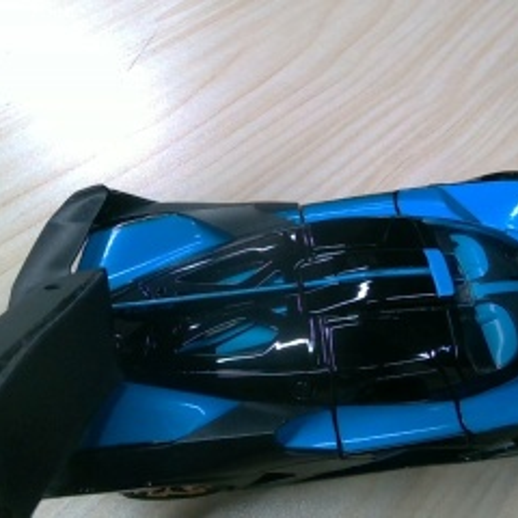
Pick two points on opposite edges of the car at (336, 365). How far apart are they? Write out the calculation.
Actual size ≈ 5.9 cm
Edge pixels: (330, 202), (341, 474)
Size in the image = √((341 − 330)² + (474 − 202)²) = 272 px
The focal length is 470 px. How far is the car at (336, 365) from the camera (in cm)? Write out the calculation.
Depth = focal length × actual size / size in the image = 470 × 5.9 / 272 = 10.2 cm
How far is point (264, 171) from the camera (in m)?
0.161
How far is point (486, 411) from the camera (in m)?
0.096
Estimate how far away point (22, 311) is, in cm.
6.9
